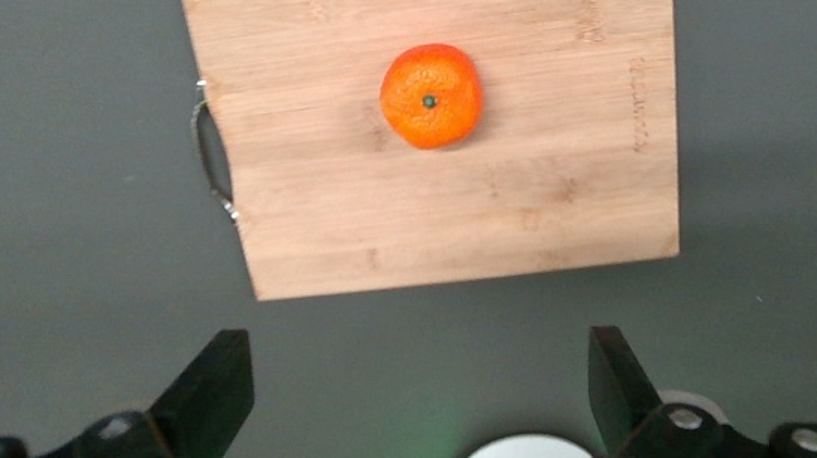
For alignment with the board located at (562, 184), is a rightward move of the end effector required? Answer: Yes
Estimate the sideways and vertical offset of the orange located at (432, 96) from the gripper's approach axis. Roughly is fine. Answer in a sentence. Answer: The sideways and vertical offset from the gripper's axis to the orange located at (432, 96) is 6 millimeters left and 76 millimeters up.
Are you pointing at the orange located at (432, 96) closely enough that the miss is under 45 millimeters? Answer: No
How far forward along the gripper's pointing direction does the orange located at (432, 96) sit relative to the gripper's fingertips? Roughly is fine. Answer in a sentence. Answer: The orange located at (432, 96) is 198 millimeters ahead.
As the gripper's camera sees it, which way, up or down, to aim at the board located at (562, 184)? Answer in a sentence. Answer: Go up to aim at the board located at (562, 184).
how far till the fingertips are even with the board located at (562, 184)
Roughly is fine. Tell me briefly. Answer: Roughly 265 millimeters ahead of the tips.
